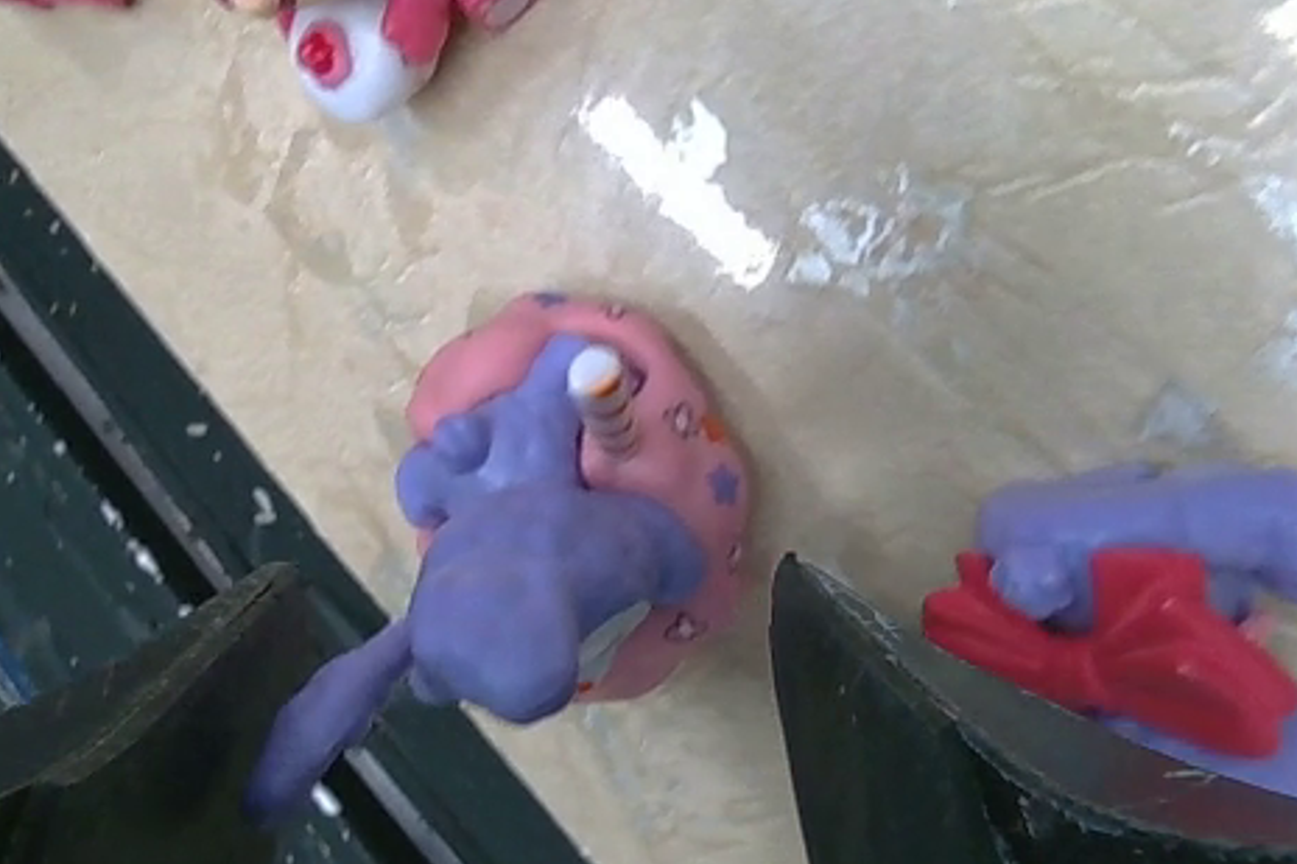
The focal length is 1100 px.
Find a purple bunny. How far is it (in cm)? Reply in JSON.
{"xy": [538, 560], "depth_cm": 12.8}
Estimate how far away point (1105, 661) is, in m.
0.120
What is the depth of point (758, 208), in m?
0.166
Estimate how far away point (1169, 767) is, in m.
0.081
